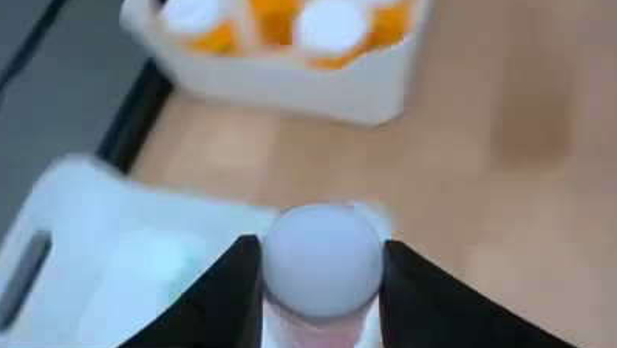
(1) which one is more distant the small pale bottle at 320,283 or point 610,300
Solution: point 610,300
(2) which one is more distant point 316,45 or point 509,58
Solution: point 509,58
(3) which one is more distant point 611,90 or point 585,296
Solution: point 611,90
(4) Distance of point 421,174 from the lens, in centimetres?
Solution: 32.7 cm
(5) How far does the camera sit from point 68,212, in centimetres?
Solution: 28.8 cm
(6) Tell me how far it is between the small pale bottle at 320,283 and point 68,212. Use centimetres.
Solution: 23.8 cm
